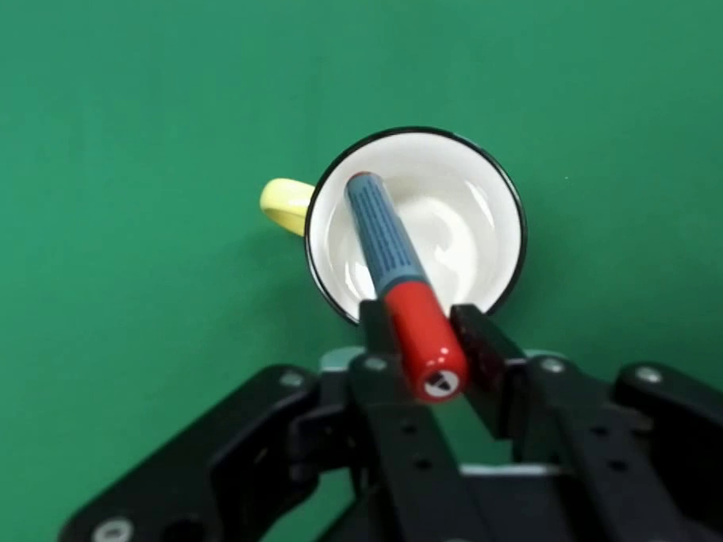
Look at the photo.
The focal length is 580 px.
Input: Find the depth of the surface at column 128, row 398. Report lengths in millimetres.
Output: 334
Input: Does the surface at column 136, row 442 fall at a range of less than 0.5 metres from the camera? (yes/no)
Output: yes
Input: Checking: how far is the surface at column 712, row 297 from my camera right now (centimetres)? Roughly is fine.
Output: 33
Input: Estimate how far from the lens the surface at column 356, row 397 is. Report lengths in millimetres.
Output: 116
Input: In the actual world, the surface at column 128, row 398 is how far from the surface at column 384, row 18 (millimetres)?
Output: 276
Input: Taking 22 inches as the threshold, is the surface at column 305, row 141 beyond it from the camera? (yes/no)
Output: no
